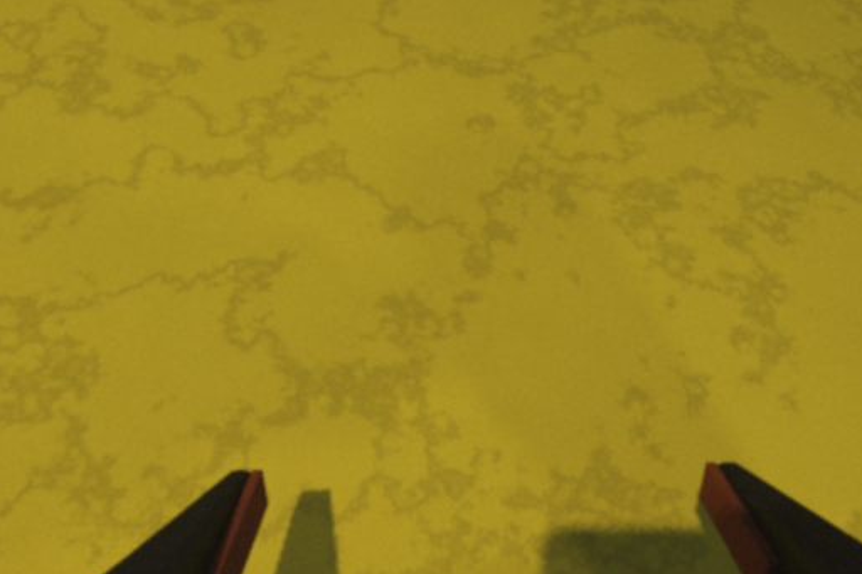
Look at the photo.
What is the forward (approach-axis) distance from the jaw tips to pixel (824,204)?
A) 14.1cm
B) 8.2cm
A)
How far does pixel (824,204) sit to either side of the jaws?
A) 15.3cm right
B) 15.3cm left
A)
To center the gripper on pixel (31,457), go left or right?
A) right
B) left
B)
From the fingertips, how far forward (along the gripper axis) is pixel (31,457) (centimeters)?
3.0cm
